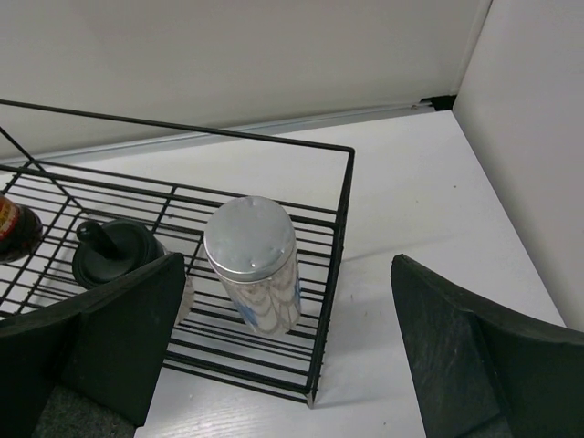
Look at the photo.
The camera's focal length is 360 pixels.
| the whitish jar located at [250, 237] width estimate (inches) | 2.1 |
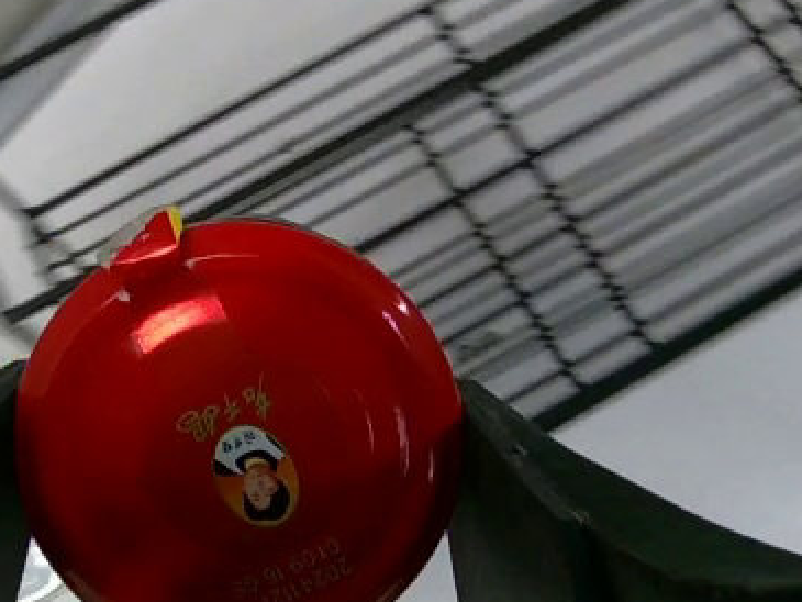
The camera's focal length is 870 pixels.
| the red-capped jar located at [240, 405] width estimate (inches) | 2.5 |
